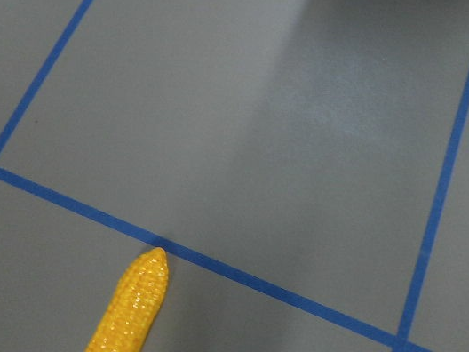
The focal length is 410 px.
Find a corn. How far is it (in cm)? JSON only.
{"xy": [123, 330], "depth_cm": 30.8}
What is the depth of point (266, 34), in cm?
42.9
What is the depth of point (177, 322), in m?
0.350
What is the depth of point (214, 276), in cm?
36.1
